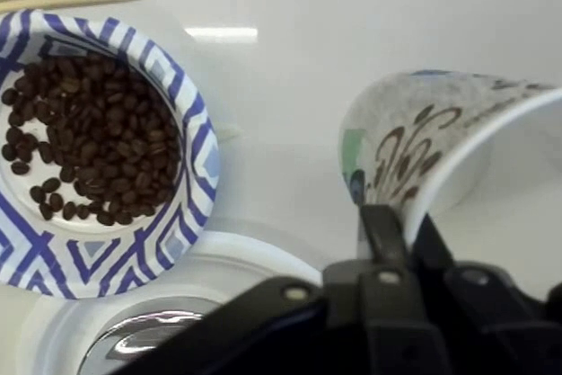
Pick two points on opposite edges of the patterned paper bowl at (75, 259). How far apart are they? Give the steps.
True size ≈ 14.2 cm
Edge pixels: (51, 294), (80, 19)
Size in pixels = √((80 - 51)² + (294 - 19)²) = 277 px
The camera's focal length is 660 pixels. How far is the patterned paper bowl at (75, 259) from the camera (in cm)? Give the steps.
Distance = focal length · true size / size in pixels = 660 · 14.2 / 277 = 33.8 cm
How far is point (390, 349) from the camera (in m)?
0.10
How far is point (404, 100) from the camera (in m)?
0.21
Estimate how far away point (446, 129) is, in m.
0.16
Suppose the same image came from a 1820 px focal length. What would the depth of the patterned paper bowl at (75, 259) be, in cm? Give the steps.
Distance = focal length · true size / size in pixels = 1820 · 14.2 / 277 = 93.3 cm
